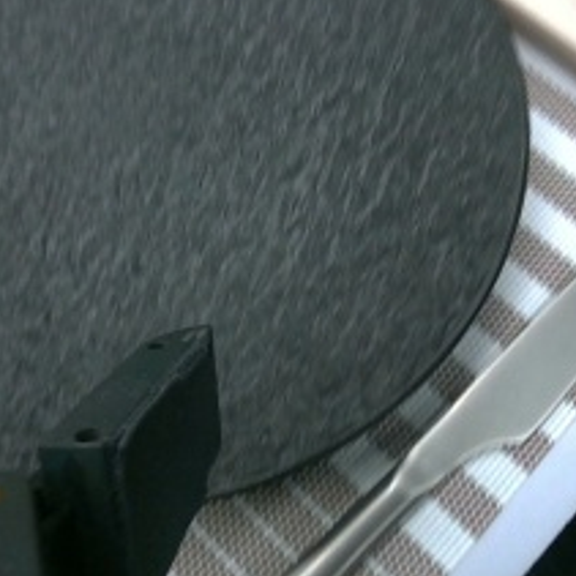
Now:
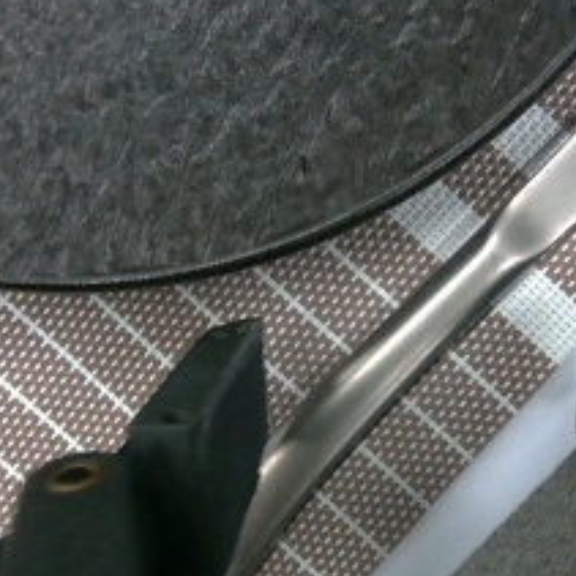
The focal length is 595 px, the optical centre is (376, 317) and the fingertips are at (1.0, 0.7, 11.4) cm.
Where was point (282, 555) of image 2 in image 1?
out of view
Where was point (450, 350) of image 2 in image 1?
[370, 558]
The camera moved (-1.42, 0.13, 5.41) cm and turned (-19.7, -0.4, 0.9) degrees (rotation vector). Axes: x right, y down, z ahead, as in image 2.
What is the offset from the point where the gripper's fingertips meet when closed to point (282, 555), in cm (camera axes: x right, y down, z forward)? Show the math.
In image 1: out of view, so can't triangulate
Depth ~ 11.9 cm
Right of the camera = (x - centre x) * depth / focal length = (282 - 376) * 11.9 / 595 = -1.9 cm
Down from the camera = (y - centre y) * depth / focal length = (555 - 317) * 11.9 / 595 = 4.8 cm
From the fingertips = (right, down, depth) - fingertips = (-1.9, 4.8, 11.9) - (1.0, 0.7, 11.4) = (-2.9, 4.1, 0.5) cm
If I closed now, would that point be between the fingertips? no
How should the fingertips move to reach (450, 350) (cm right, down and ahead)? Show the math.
In image 1: (370, 558)
Lens distortion: small
With the camera's turn undone = (370, 558) rotated by (19.7, 0.4, -0.9) degrees = (376, 341)
Shift in x = 376 - 450 = -74 px
Pixels from centre = 376 - 376 = 0 px
Depth = (focal length * move right - pixels from centre * move ahead) / shift = (595 * (-1.42) - 0 * 5.41) / (-74) = (-844.9 - 0) / (-74) = -844.9 / (-74) = 11.4 cm
Right of the camera = (x - centre x) * depth / focal length = (450 - 376) * 11.4 / 595 = 1.4 cm
Down from the camera = (y - centre y) * depth / focal length = (350 - 317) * 11.4 / 595 = 0.6 cm
From the fingertips = (right, down, depth) - fingertips = (1.4, 0.6, 11.4) - (1.0, 0.7, 11.4) = (0.4, -0.1, 0.0) cm
If I closed now, would that point be between the fingertips? yes
